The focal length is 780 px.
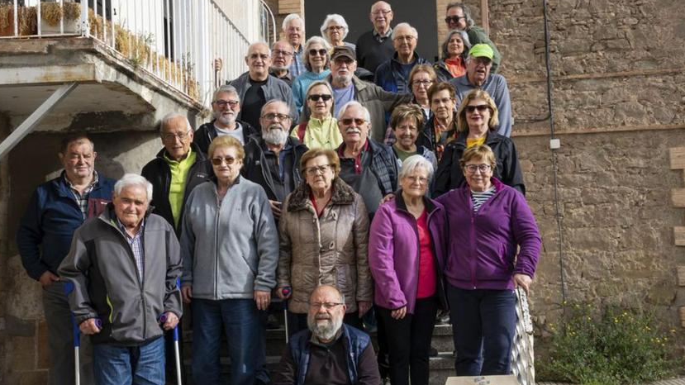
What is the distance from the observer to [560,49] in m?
10.4

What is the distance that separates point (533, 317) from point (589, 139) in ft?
8.00

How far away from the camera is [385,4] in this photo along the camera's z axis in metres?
7.36

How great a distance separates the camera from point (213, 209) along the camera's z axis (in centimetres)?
466

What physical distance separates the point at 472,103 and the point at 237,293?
1888 mm

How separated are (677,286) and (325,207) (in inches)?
271

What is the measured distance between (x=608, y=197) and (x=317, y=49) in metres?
5.24

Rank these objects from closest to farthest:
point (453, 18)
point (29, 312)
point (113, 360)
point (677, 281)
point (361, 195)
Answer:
point (113, 360) < point (361, 195) < point (29, 312) < point (453, 18) < point (677, 281)

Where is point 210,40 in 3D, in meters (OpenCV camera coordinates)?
(-1.30, -1.49, 7.66)

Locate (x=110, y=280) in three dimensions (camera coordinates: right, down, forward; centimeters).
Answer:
(-123, 47, 413)

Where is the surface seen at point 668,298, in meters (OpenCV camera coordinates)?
(4.12, 1.34, 9.86)

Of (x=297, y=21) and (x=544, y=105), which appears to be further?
(x=544, y=105)

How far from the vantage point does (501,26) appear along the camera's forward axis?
10484mm

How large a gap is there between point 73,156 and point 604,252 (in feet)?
23.8

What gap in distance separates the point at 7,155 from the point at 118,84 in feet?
4.99

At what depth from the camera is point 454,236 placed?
4529 millimetres

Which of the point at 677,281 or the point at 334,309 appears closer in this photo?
the point at 334,309

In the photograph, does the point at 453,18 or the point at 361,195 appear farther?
the point at 453,18

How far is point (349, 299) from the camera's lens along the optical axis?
15.0 feet

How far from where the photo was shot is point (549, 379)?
940 cm

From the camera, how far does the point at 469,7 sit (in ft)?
34.6

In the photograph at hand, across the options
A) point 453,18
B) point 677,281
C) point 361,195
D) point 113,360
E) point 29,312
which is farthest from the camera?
point 677,281

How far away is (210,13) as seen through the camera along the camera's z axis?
7.55m
